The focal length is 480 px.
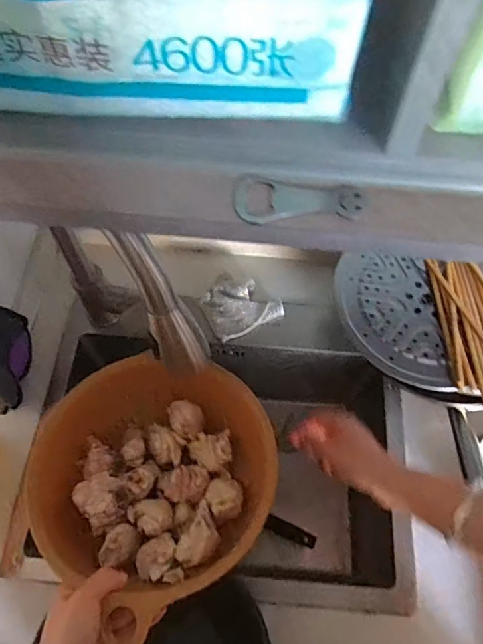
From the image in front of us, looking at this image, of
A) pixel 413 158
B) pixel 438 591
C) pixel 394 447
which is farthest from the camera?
pixel 394 447

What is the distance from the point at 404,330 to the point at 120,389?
361 millimetres

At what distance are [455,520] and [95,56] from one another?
17.49 inches

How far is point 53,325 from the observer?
0.82 m

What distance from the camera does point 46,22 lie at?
22.5 centimetres

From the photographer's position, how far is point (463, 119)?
0.28 m

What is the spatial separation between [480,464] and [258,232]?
1.448ft

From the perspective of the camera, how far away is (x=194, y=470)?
0.53m

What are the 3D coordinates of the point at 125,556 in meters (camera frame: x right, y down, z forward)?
(-0.111, 0.224, 0.473)

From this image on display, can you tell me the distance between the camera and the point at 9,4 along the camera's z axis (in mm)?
222

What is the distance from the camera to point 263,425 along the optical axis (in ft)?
1.65

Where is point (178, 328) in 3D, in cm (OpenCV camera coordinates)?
(-5.8, 0.6, 44.6)

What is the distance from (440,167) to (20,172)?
0.25 meters

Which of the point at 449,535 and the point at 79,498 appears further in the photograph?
the point at 79,498

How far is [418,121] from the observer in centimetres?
25.4

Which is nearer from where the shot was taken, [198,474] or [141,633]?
[141,633]

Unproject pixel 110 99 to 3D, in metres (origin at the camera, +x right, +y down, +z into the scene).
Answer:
(-0.073, -0.125, 0.266)

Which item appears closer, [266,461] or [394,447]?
[266,461]

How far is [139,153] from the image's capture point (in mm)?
295

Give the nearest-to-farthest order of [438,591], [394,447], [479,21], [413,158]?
[479,21] → [413,158] → [438,591] → [394,447]

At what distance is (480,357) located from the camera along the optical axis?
0.60 meters

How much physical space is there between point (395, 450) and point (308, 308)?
0.25m

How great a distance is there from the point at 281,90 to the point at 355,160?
61 millimetres
